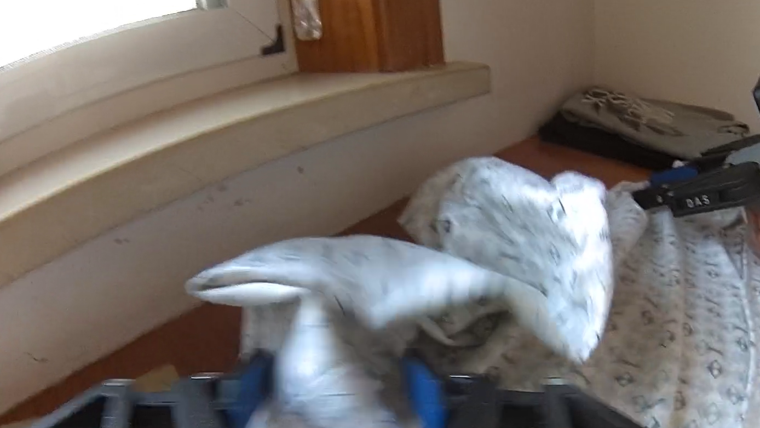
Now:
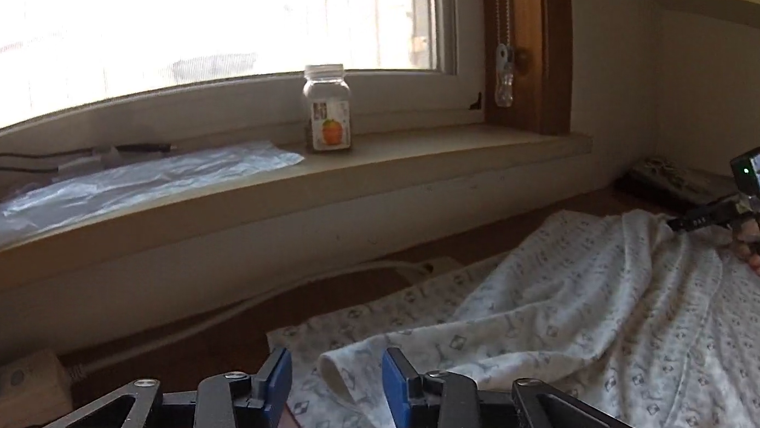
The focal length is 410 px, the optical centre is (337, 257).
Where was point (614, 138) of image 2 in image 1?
[531, 66]
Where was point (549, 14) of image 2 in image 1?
out of view
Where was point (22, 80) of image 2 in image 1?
out of view
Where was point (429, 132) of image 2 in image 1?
[155, 119]
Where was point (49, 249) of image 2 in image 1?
out of view
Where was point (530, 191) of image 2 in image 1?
[378, 177]
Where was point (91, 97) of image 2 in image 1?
out of view
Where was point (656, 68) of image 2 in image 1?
out of view
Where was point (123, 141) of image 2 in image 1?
out of view
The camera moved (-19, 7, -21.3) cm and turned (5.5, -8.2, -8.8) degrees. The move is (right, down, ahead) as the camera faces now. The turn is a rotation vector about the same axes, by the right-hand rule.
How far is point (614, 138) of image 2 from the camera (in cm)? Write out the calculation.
Same point in image 1: (531, 66)
Lens distortion: too large to triangulate
Depth ~ 64.4 cm
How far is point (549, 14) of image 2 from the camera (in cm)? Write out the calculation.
Same point in image 1: out of view, so can't triangulate
Depth ~ 42.9 cm
